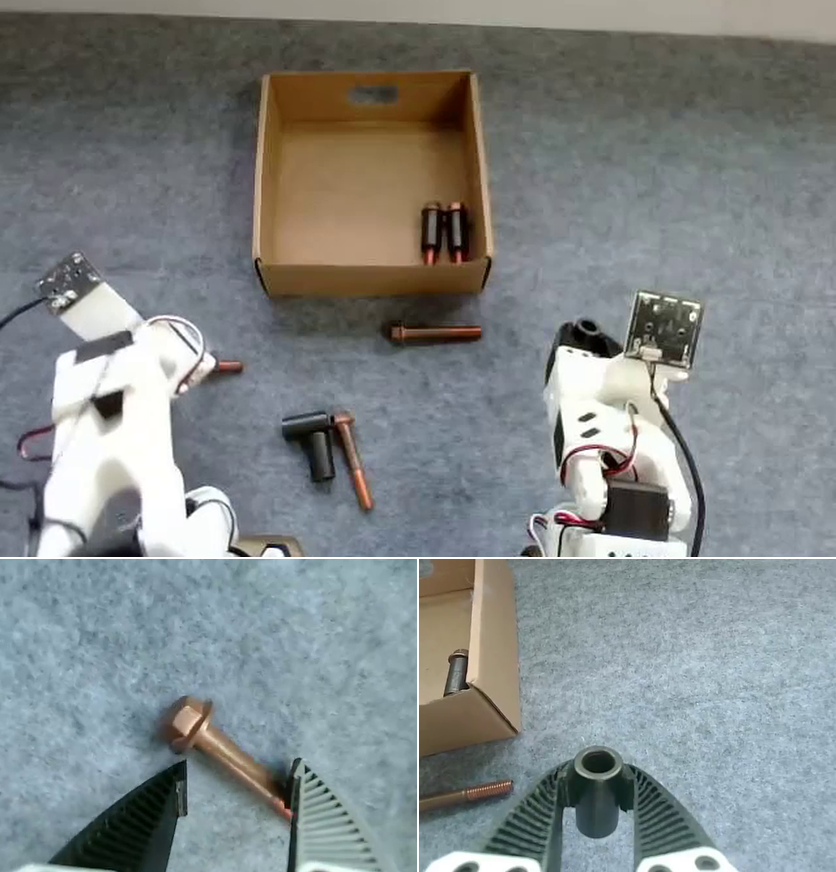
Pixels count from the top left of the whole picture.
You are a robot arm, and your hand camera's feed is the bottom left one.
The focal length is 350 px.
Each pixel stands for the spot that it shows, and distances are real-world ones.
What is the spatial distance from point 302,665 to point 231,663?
0.076 ft

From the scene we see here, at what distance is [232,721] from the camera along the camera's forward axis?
115 mm

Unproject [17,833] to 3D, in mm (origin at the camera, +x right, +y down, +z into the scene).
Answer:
(-65, 40, 116)

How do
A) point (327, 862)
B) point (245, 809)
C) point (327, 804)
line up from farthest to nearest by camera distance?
point (245, 809) > point (327, 804) > point (327, 862)

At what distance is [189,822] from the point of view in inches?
4.79

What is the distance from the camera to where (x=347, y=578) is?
0.357 ft

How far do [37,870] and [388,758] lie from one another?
11.2 centimetres

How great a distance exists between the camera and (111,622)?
10.4cm

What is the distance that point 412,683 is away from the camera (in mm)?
118

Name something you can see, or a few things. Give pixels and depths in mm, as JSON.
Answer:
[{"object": "copper bolt", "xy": [220, 747], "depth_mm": 112}]

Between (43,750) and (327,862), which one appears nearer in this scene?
(327,862)

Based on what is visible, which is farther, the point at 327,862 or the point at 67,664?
the point at 67,664

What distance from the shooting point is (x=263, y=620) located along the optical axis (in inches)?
4.29

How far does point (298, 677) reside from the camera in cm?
11.4

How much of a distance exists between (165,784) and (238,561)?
71 mm

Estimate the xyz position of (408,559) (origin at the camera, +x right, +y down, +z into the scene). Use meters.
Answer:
(0.062, -0.048, 0.110)

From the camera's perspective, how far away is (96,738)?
0.11m

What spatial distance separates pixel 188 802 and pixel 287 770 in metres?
0.04
